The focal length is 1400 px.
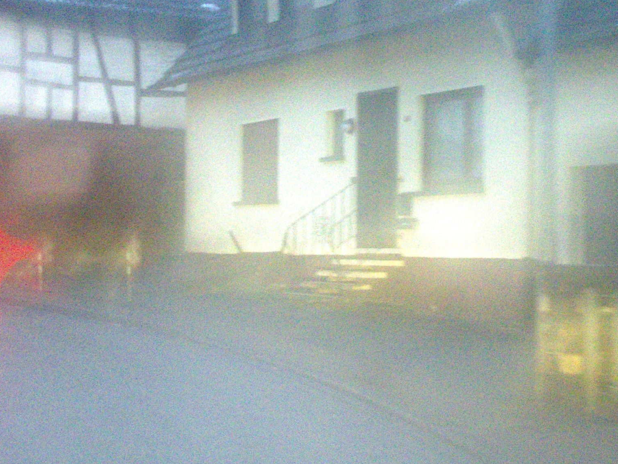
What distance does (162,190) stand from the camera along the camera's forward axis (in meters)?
27.4

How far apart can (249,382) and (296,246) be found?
10.5m

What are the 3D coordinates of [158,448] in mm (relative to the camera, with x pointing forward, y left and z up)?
(8960, 969, -1380)

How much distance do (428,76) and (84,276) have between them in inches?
389

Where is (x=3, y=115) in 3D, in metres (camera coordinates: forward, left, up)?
(25.69, 5.64, 2.14)

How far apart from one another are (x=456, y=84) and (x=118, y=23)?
33.8 feet

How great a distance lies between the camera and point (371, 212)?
2051cm

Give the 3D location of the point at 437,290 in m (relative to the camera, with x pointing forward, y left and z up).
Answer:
(19.00, -1.75, -0.79)

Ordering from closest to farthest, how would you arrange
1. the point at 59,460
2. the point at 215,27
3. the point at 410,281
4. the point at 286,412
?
the point at 59,460, the point at 286,412, the point at 410,281, the point at 215,27

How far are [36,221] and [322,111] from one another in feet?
22.8

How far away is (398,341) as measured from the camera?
1563cm

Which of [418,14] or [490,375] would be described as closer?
[490,375]

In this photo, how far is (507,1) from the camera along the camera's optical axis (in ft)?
55.1

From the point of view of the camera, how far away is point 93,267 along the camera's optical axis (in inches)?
1048

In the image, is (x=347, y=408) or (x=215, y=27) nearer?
(x=347, y=408)

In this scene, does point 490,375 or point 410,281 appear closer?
point 490,375

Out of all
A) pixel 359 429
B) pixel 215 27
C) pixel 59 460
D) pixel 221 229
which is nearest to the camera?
pixel 59 460

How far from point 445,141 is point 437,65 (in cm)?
105

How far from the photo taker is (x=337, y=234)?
21.5m

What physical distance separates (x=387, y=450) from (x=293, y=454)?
1.99ft

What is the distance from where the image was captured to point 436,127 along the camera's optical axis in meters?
19.2

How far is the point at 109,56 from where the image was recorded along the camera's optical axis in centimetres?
2697

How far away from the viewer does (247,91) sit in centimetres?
2448
